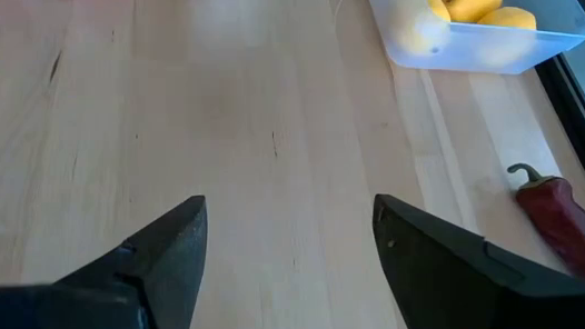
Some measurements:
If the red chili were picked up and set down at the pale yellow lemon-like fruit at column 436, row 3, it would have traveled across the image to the left.
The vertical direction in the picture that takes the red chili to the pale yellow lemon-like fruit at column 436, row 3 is up.
